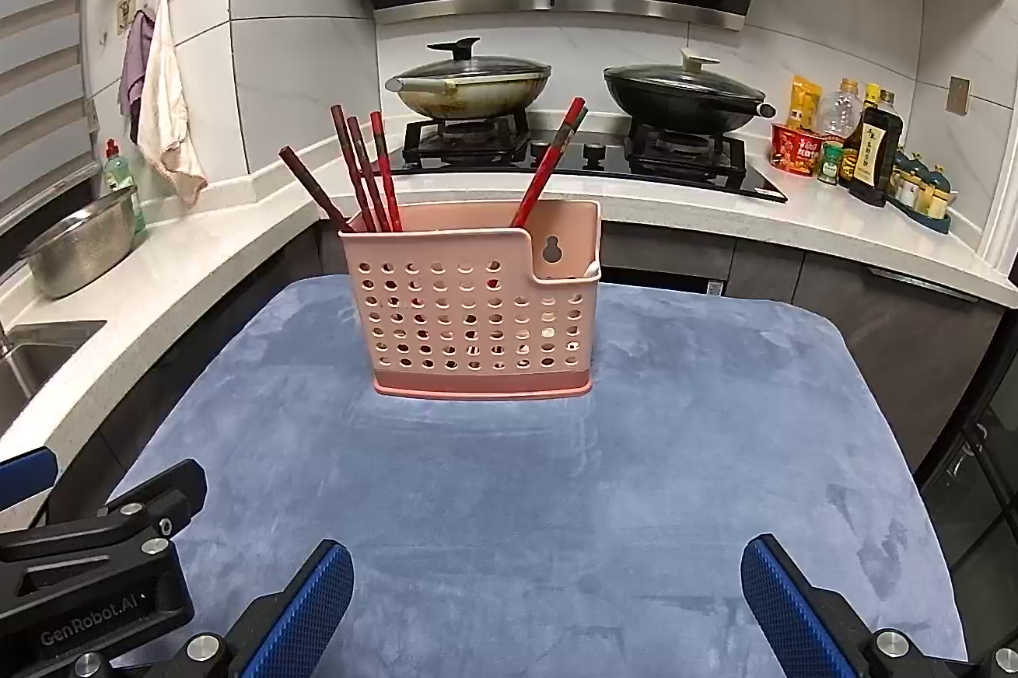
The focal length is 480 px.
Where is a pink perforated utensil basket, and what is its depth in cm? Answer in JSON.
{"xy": [474, 307], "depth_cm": 33.7}
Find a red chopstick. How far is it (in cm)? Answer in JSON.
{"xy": [577, 110], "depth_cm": 28.3}
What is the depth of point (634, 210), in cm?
64.8
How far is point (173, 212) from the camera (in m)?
0.688
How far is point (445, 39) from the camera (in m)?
0.935
